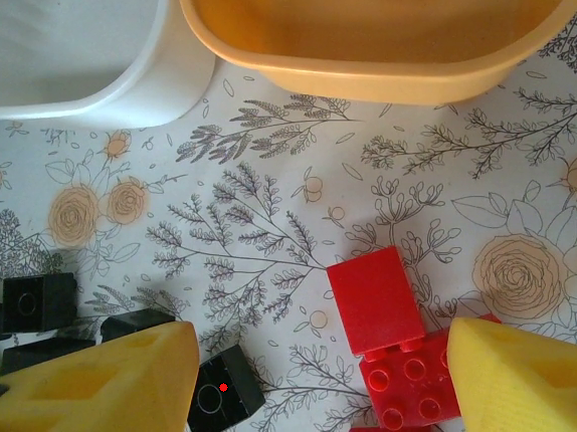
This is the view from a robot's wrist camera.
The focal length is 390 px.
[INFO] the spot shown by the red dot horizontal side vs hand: left
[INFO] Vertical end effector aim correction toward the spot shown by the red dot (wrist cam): down
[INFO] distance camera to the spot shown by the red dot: 184 millimeters
